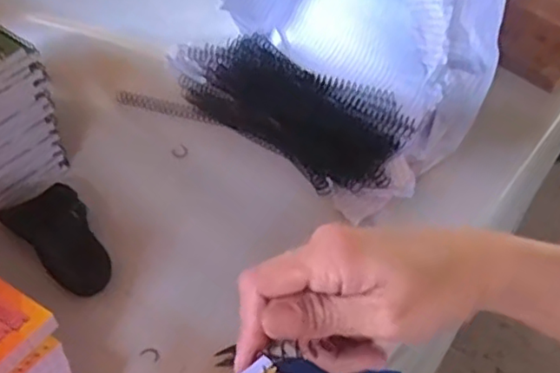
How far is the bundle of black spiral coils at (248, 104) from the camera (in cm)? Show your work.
Endpoints: (118, 97), (411, 129)
Actual size ~ 28.0 cm
Size in the image = sqrt((411 - 118)**2 + (129 - 97)**2) = 295 px
Focal length ~ 620 px
Depth = focal length * actual size / size in the image = 620 * 28.0 / 295 = 58.8 cm
